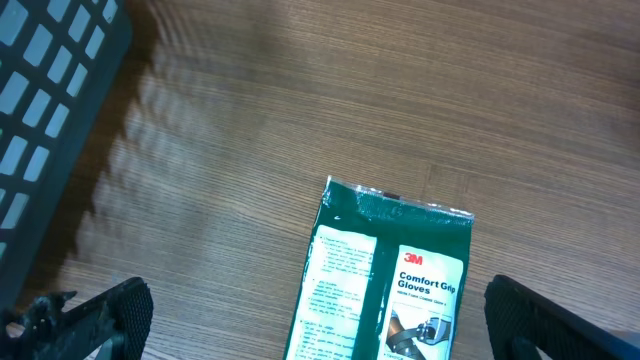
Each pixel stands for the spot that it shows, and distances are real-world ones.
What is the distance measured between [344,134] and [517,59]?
0.671 ft

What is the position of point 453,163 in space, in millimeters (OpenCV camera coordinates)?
(126, -17, 309)

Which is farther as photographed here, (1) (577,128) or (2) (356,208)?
(1) (577,128)

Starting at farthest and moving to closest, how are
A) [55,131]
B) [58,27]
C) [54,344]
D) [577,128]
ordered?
[577,128], [55,131], [58,27], [54,344]

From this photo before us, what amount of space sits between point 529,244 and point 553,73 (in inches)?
7.25

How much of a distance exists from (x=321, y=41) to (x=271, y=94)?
0.079 metres

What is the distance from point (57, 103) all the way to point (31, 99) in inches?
0.95

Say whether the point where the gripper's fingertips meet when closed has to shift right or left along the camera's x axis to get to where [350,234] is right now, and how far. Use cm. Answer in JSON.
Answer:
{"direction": "right", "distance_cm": 2.6}

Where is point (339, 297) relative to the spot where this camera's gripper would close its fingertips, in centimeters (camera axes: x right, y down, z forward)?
(1.6, 6.1, 16.9)

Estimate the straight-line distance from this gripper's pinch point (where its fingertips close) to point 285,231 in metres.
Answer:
0.195

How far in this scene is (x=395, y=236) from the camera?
0.279 m

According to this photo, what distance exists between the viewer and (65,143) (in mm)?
266

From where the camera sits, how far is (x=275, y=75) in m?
0.324

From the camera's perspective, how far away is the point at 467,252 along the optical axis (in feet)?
0.938

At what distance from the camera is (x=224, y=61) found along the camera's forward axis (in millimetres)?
326

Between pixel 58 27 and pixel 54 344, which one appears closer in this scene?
pixel 54 344

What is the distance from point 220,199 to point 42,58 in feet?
0.521

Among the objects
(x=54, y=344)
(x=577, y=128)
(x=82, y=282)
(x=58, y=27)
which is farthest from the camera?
(x=577, y=128)

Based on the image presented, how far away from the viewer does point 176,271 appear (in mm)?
277

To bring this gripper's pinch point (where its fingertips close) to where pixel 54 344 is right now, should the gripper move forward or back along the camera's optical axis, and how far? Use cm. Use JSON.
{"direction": "back", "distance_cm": 3.2}

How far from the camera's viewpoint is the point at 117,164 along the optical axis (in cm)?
29.6

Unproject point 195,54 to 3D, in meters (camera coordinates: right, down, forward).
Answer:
(-0.127, -0.128, 0.326)

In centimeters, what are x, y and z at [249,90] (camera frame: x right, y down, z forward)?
(-7.1, -8.9, 31.9)

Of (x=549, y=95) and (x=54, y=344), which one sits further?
(x=549, y=95)

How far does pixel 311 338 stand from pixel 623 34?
17.78 inches

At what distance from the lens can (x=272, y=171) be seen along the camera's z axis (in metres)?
0.301

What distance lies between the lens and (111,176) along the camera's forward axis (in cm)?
29.3
